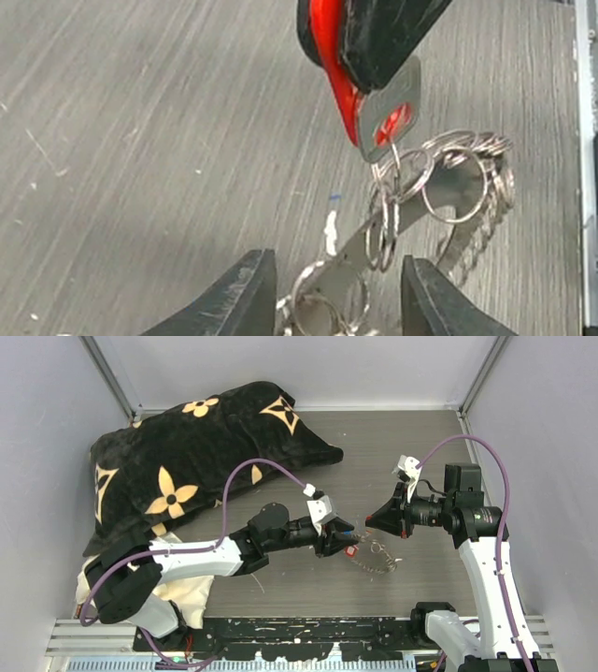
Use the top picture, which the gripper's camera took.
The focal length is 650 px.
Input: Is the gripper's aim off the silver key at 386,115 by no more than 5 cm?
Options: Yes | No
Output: Yes
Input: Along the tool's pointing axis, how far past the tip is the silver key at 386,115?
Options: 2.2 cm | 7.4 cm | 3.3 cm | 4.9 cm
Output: 2.2 cm
